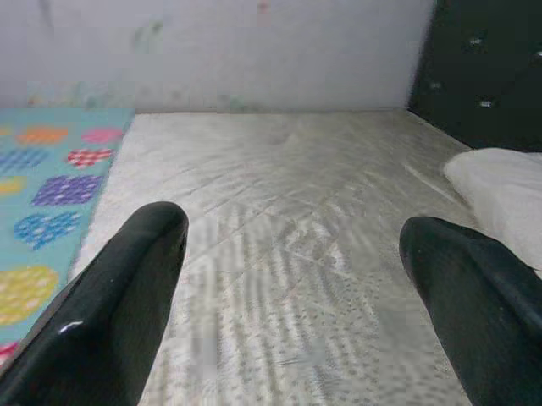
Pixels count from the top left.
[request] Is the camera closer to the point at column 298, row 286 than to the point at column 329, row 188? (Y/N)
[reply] Y
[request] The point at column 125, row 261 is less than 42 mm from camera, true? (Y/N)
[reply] N
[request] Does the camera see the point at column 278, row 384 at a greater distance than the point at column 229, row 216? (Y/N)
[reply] N
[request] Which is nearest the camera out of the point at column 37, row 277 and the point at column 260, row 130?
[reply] The point at column 37, row 277
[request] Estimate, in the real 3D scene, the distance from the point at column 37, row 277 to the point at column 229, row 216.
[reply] Around 389 mm
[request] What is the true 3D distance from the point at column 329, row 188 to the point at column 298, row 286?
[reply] Around 393 mm
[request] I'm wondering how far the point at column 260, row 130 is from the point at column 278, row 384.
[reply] Around 965 mm
